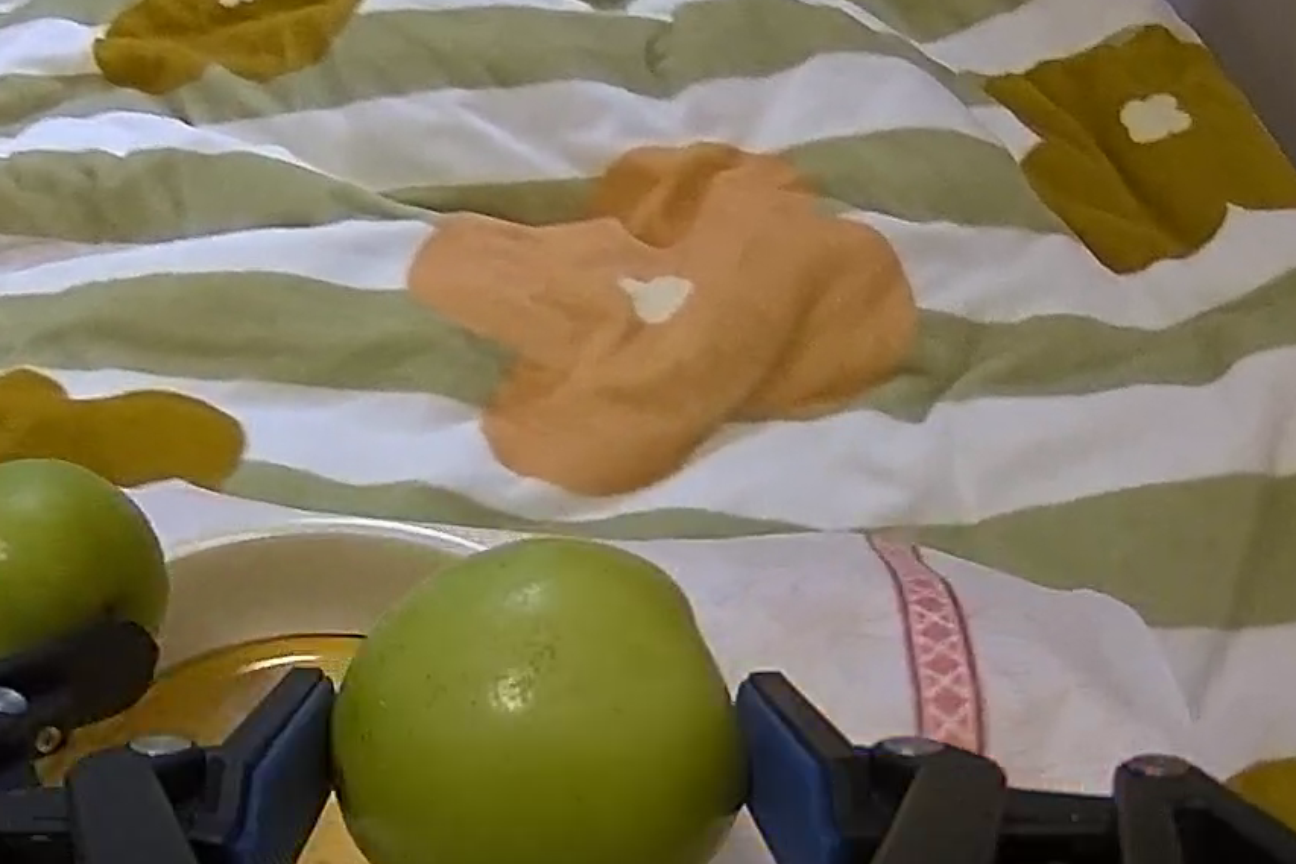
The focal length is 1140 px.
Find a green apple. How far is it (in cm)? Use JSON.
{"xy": [534, 722], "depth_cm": 12.0}
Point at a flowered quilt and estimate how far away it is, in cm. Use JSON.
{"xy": [771, 173], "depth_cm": 66.5}
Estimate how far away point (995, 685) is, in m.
0.263
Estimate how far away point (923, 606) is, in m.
0.290
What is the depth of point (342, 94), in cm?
75.2
